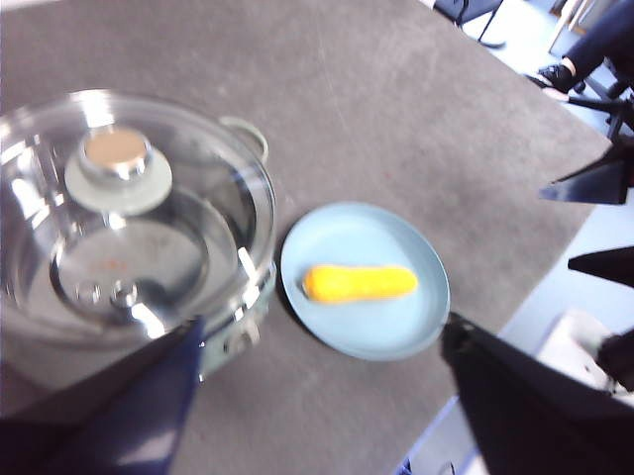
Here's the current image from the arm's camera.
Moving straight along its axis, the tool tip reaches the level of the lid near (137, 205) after 191 millimeters.
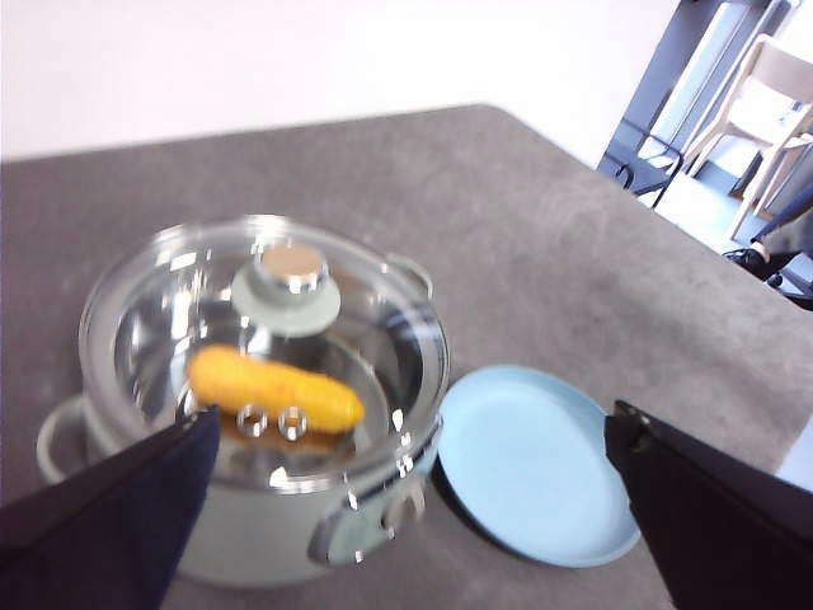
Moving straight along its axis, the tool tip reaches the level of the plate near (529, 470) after 326 millimeters.
